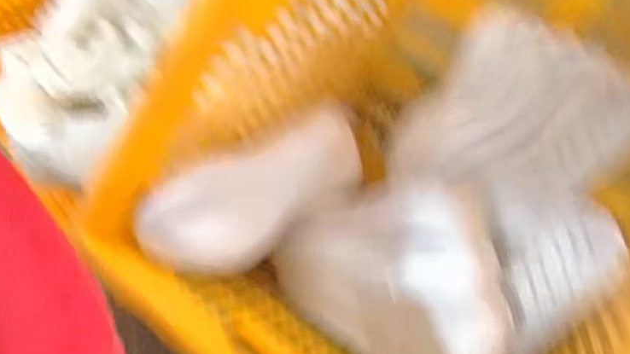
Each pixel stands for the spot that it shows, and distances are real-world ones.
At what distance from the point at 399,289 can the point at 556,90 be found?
1.024 feet

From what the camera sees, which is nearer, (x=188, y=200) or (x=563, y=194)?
(x=188, y=200)

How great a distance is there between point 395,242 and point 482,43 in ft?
1.06

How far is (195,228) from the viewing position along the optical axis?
606 millimetres

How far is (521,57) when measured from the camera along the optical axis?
0.73 metres

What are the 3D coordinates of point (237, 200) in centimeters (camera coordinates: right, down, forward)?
(-8.8, 2.7, 65.3)

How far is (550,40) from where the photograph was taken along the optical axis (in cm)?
71.8

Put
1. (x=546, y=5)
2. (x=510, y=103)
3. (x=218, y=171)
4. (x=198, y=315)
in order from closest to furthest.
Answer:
(x=198, y=315)
(x=218, y=171)
(x=510, y=103)
(x=546, y=5)

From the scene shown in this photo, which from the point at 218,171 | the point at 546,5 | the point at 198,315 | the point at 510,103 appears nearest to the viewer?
the point at 198,315

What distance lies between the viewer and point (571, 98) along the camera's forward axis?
0.67 meters

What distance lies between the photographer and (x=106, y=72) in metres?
0.90

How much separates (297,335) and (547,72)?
44.3 centimetres

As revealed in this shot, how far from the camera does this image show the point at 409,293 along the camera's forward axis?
613 mm

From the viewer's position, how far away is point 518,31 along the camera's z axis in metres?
0.74

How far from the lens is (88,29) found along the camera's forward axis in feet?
3.07

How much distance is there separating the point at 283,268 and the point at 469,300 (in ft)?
0.72

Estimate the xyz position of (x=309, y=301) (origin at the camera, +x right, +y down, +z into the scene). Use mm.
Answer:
(-6, 146, 672)

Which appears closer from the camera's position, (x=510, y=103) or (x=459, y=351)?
(x=459, y=351)

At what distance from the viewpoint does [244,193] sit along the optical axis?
0.66m

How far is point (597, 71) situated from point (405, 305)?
14.15 inches

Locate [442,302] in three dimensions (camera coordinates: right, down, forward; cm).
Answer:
(13.4, 13.2, 59.6)

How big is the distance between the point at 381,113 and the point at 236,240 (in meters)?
0.39

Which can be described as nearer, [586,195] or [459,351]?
[459,351]
